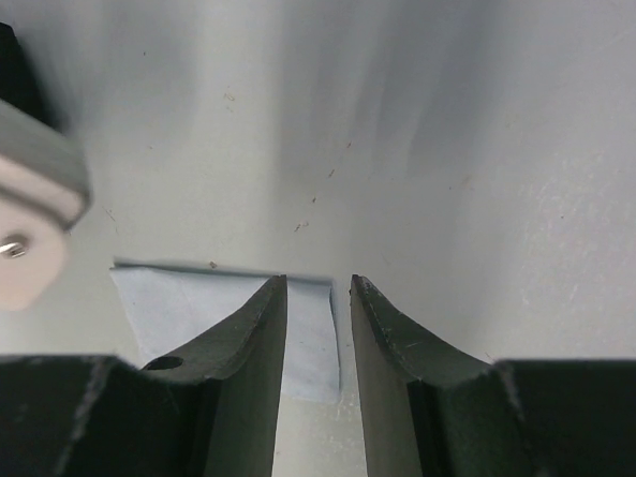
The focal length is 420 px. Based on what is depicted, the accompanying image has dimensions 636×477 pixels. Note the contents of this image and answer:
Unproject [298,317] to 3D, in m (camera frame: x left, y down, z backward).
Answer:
(0.010, 0.040, -0.212)

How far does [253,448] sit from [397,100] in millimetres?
129

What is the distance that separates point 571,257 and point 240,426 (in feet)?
0.458

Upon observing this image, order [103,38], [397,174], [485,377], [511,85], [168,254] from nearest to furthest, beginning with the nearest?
[485,377] → [511,85] → [397,174] → [103,38] → [168,254]

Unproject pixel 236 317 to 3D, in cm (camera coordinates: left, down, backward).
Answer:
(2.0, 1.9, -10.3)

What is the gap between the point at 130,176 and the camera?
0.731ft

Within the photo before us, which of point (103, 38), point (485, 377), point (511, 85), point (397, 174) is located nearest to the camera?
point (485, 377)

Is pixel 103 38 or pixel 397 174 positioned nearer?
pixel 397 174

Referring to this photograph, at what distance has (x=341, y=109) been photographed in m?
0.168

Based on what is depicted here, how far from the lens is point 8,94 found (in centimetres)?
20.7

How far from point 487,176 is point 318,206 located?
7.1 cm

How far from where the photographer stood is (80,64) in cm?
21.0

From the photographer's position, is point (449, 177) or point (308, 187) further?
point (308, 187)

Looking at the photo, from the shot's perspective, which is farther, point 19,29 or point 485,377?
point 19,29

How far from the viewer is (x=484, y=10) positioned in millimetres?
137

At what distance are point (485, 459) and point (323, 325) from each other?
173 millimetres

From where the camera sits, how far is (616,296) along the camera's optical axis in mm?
152

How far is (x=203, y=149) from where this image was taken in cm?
19.9

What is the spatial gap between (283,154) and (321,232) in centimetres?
3.8

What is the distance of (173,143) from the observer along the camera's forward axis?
20.5 centimetres

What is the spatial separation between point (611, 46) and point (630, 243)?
66mm

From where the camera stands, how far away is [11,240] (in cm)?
10.2

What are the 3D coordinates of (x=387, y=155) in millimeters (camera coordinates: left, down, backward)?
(-28, -33, -167)
